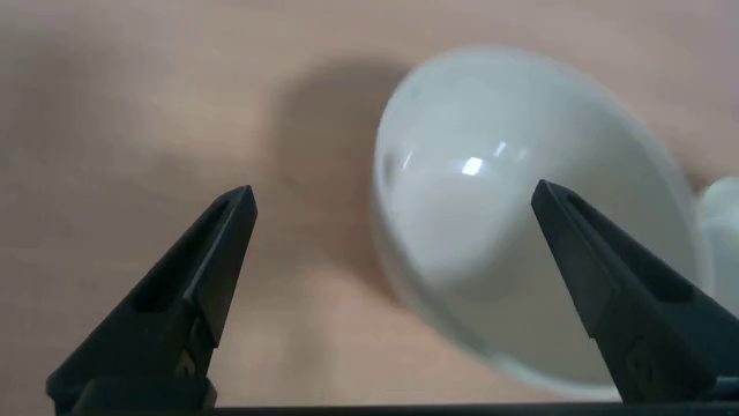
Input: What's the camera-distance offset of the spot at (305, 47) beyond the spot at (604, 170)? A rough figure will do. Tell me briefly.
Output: Around 0.05 meters deeper.
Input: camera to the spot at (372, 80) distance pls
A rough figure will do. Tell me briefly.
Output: Roughly 0.24 meters.
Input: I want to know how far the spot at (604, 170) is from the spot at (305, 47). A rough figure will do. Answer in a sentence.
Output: It comes to 0.18 meters.
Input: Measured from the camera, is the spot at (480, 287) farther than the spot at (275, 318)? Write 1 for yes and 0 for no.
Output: 1
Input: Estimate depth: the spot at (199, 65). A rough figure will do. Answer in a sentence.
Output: It's roughly 0.20 meters from the lens.
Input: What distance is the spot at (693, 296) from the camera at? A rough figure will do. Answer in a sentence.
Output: Its depth is about 0.08 meters.
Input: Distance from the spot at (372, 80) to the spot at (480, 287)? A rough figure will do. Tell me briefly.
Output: Around 0.14 meters.
